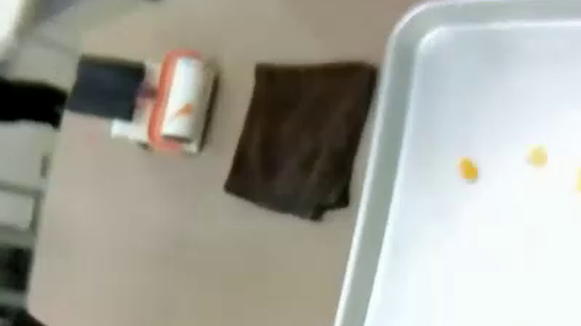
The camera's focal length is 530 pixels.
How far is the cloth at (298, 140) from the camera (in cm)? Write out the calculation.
True size ~ 16.5 cm
Opposite edges: (282, 212), (315, 65)
Size in the image = sqrt((315 - 282)**2 + (212 - 65)**2) = 151 px
Distance from the camera = focal length * true size / size in the image = 530 * 16.5 / 151 = 57.9 cm
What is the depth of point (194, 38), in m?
0.743
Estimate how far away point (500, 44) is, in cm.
39.8
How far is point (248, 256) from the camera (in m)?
0.593
